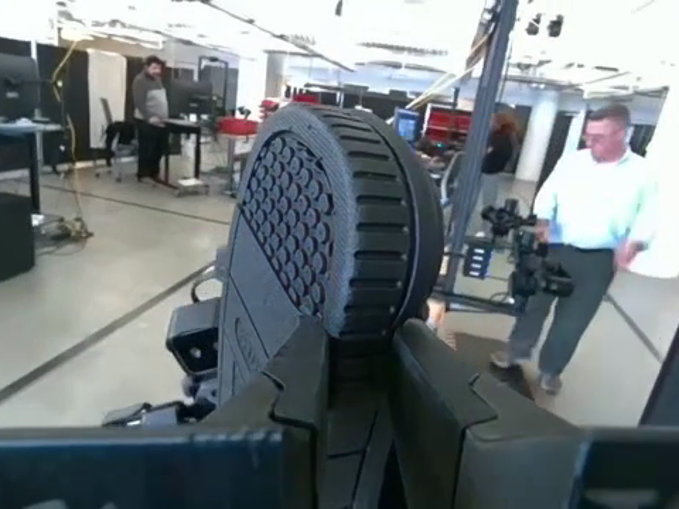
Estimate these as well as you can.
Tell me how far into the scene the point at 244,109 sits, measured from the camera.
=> 5.61 meters.
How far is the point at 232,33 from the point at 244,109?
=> My estimate is 0.86 meters.
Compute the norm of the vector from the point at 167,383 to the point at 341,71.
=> ~4.17 meters
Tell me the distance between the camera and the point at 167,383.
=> The point at 167,383 sits about 2.49 meters away.
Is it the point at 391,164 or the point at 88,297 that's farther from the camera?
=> The point at 88,297, by depth.
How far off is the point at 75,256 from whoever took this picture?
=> About 3.96 meters.
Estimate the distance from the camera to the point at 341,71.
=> About 5.37 meters from the camera.
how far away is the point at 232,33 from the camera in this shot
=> The point at 232,33 sits about 5.29 meters away.
